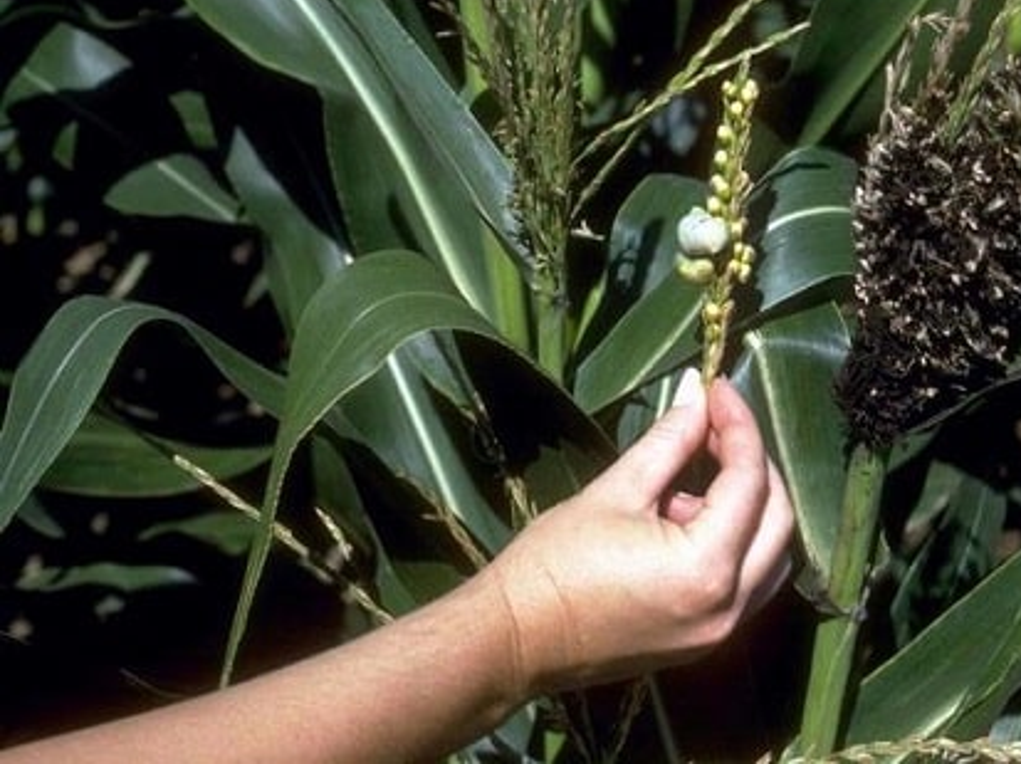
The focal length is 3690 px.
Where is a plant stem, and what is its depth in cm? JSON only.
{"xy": [846, 602], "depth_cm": 141.0}
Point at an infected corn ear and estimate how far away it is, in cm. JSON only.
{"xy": [720, 226], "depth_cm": 127.9}
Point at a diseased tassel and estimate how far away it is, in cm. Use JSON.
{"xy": [957, 243], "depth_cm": 128.0}
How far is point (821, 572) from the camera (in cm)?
142.0
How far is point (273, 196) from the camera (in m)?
1.712
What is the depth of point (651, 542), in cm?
124.1
